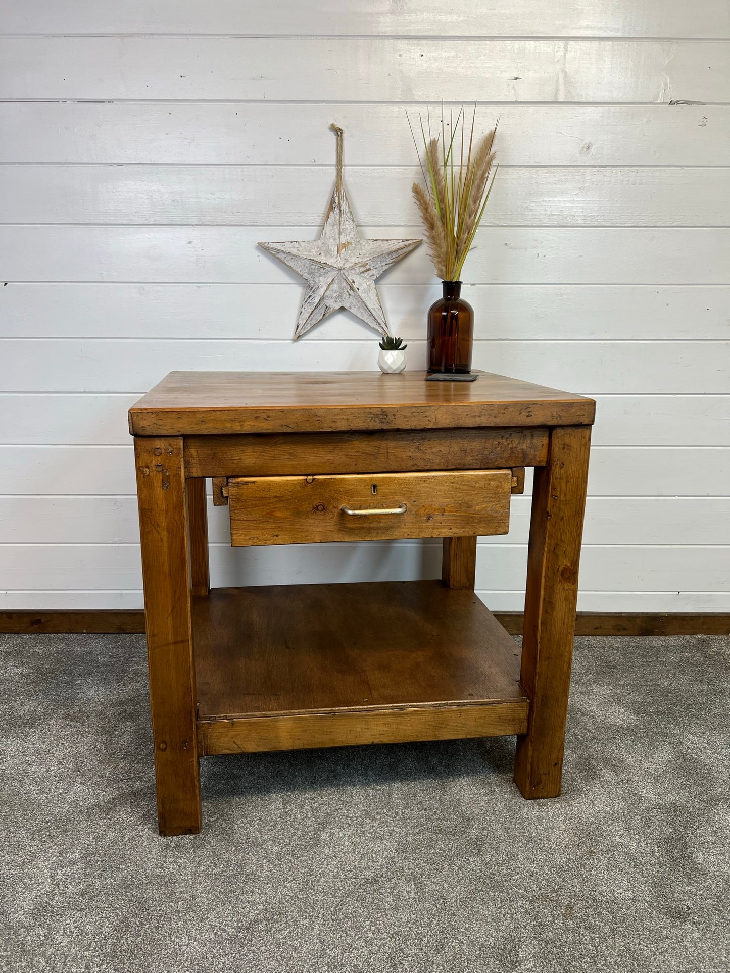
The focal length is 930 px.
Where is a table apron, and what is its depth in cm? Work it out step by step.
Location: (365, 451)
Edge pixels: (184, 456), (546, 448)
Span in the image = √((546 - 184)² + (456 - 448)²) = 362 px
Real span ≈ 64.8 cm
Depth = focal length × real span / span in the image = 930 × 64.8 / 362 = 166.5 cm
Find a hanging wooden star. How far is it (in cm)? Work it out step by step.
Location: (341, 263)
Edge pixels: (337, 126), (339, 307)
Span in the image = √((339 - 337)² + (307 - 126)²) = 181 px
Real span ≈ 45.7 cm
Depth = focal length × real span / span in the image = 930 × 45.7 / 181 = 234.8 cm
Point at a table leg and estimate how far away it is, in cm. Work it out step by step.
Location: (169, 629)
Edge pixels: (158, 440), (181, 834)
Span in the image = √((181 - 158)² + (834 - 440)²) = 395 px
Real span ≈ 70.5 cm
Depth = focal length × real span / span in the image = 930 × 70.5 / 395 = 166.0 cm
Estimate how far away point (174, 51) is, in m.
2.22
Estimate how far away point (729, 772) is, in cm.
193.3
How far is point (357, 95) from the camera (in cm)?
225.7
